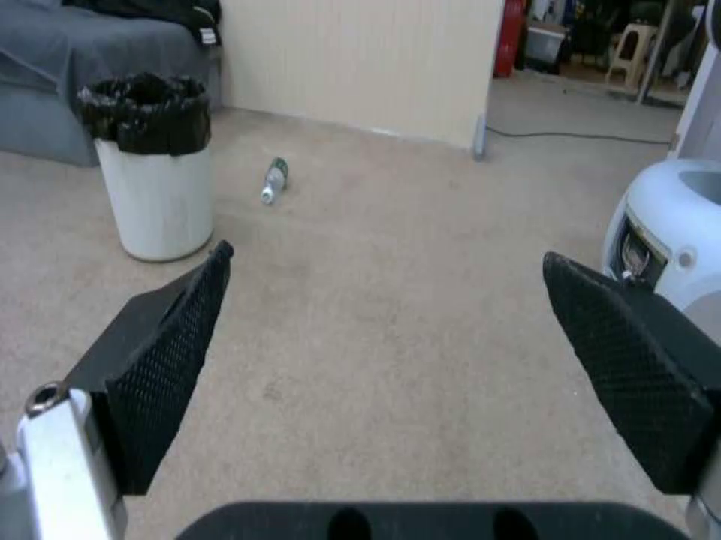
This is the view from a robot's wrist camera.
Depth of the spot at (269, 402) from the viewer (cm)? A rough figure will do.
55
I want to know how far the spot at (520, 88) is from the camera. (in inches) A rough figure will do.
114
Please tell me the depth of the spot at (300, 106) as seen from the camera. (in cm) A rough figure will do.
168
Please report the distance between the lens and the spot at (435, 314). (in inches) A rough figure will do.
29
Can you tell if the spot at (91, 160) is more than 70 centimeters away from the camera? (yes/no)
Yes
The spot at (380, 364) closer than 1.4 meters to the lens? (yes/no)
Yes
